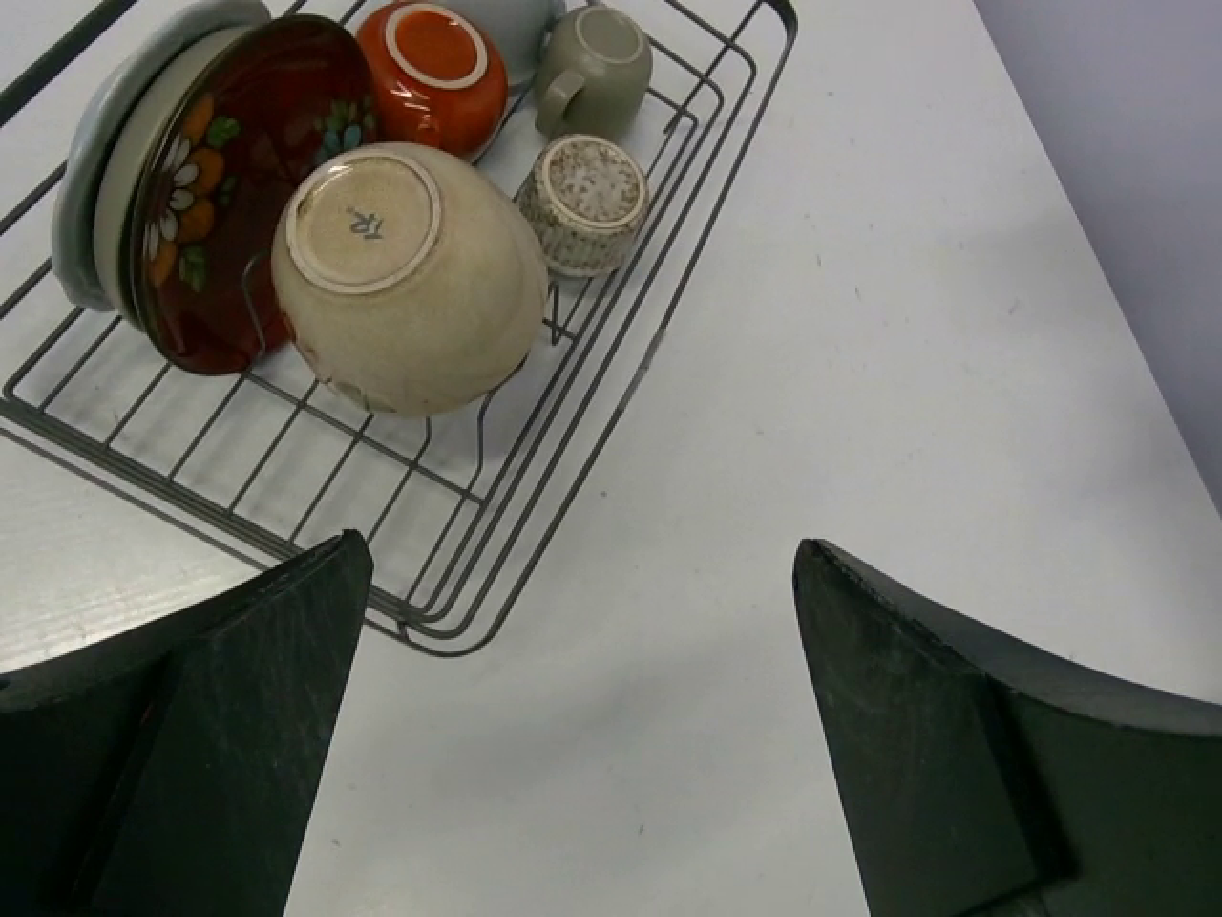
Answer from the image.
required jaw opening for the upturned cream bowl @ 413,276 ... 10.7 cm.
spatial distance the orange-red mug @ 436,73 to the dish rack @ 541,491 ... 21.9 cm.
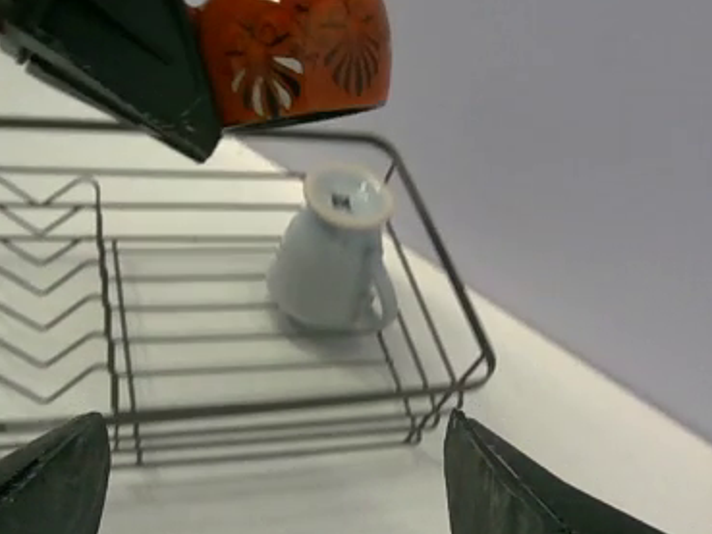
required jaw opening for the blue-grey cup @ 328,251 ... 8.0 cm.
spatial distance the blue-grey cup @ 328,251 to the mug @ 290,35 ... 26.5 cm.
